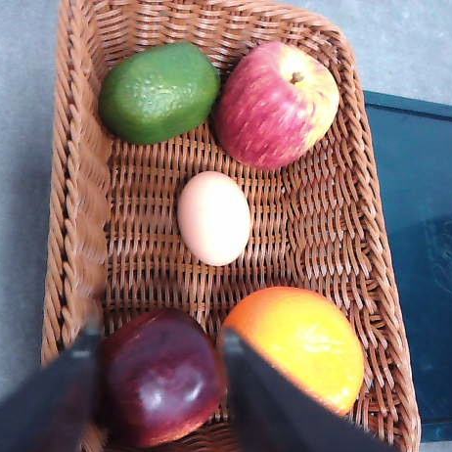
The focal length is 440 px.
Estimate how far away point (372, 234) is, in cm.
26.8
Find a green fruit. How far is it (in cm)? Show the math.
Location: (158, 90)
Edges: (100, 116), (219, 70)
Apparent span = sqrt((219 - 100)^2 + (116 - 70)^2) = 128 px
Real span ≈ 8.0 cm
Distance from the camera = focal length * real span / apparent span = 440 * 8.0 / 128 = 27.5 cm
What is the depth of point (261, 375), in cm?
9.6
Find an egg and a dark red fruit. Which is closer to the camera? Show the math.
Egg: at (215, 218), depth ≈ 25.7 cm
Dark red fruit: at (161, 376), depth ≈ 20.2 cm
Compare the depths: 20.2 < 25.7
Closer to the camera: dark red fruit
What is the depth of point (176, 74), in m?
0.257
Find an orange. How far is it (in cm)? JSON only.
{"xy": [295, 344], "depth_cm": 22.5}
